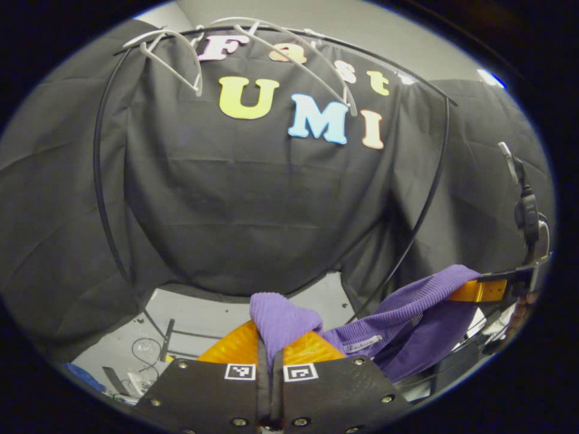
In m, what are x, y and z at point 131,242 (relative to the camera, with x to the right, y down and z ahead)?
(-0.821, 0.150, 0.745)

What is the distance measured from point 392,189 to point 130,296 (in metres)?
1.732

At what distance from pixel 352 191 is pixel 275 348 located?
1.161m

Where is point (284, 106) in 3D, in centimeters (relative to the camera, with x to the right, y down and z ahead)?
(-0.7, -67.8, 88.6)

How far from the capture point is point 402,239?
104.0 centimetres

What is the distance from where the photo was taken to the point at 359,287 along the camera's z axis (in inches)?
48.90

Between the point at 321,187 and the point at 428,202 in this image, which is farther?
the point at 321,187

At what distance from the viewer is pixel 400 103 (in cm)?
101.5

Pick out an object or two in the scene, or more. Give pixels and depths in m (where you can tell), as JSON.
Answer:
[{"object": "grey floor", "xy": [204, 313], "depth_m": 0.843}, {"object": "black clothes rail", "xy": [98, 181]}]

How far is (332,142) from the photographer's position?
1005 millimetres

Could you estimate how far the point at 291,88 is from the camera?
2.828 feet

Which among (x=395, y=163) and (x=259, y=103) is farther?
(x=395, y=163)

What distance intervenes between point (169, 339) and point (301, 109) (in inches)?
60.52

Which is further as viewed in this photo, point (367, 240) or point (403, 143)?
point (367, 240)

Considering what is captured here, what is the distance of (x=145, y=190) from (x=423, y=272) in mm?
1552

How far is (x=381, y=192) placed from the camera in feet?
3.912

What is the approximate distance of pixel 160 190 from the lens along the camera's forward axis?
2.618 feet

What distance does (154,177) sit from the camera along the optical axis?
76.5 cm
